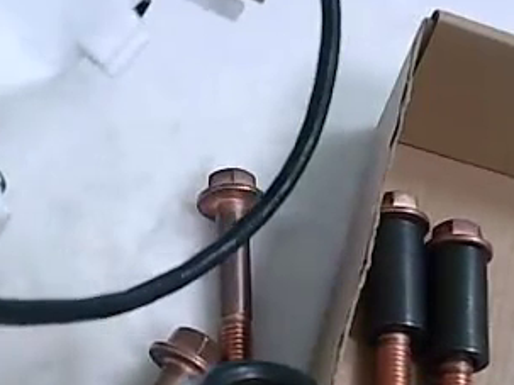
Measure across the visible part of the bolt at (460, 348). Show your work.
Real size: about 1.6 cm
Endpoints: (430, 348), (489, 348)
Size in pixels = 489 - 430 = 59 px
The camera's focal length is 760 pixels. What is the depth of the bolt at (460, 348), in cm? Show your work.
Distance from the camera = focal length * real size / size in pixels = 760 * 1.6 / 59 = 20.6 cm
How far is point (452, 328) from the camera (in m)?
0.209
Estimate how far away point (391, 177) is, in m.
0.251
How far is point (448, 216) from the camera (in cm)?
24.7
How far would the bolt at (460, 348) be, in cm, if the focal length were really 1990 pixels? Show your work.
Distance from the camera = focal length * real size / size in pixels = 1990 * 1.6 / 59 = 54.0 cm
